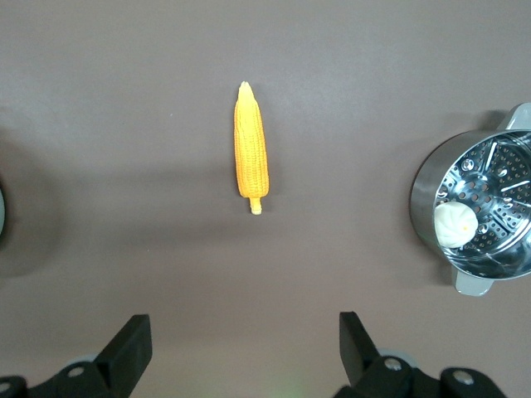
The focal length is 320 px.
Input: At what distance from the camera does the corn appear? (Unit: metres)
Output: 0.487 m
Input: Looking at this picture, how long is the corn? (Unit: metres)
Output: 0.209 m
Input: Compared to 0.028 m, is the corn wider?
Output: yes
